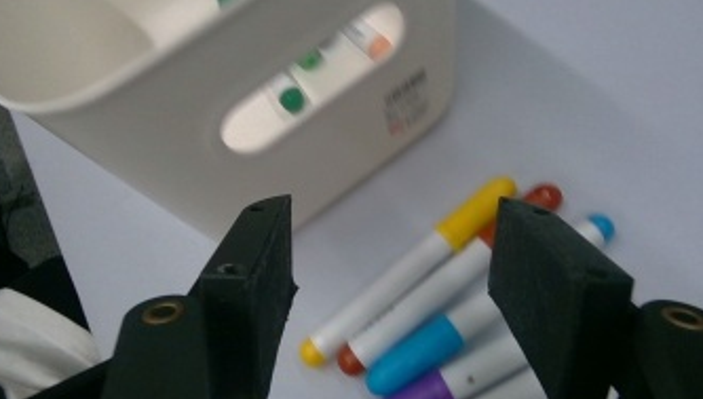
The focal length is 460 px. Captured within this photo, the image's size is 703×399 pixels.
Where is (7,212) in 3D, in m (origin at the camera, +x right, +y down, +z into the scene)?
(-0.964, 0.036, 1.270)

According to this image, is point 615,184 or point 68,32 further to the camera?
point 68,32

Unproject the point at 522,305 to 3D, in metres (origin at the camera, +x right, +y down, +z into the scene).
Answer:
(0.033, 0.020, 0.089)

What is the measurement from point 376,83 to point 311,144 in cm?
3.9

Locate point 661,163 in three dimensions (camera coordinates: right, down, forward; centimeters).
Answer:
(15.8, -1.8, 23.3)

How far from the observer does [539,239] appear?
8.2cm

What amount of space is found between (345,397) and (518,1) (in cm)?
26.5

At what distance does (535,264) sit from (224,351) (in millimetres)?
56

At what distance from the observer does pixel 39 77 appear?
17.8cm

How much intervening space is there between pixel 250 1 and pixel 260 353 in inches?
4.00

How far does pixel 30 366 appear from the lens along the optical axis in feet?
1.102

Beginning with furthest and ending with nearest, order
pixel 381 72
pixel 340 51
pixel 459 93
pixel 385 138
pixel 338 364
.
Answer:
pixel 340 51 > pixel 459 93 > pixel 385 138 > pixel 338 364 > pixel 381 72

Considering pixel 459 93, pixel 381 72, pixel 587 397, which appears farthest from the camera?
pixel 459 93

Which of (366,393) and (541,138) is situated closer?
(366,393)

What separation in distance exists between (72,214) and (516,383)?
0.287m

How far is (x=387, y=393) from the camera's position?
0.672 feet

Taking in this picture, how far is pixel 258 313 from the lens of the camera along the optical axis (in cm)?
7.4

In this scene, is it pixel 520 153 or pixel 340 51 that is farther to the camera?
pixel 340 51

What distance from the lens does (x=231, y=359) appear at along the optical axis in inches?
2.91

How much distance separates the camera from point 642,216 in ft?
0.736

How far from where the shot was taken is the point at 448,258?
22.7cm

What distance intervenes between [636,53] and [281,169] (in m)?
0.217

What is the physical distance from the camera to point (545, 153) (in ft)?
0.820
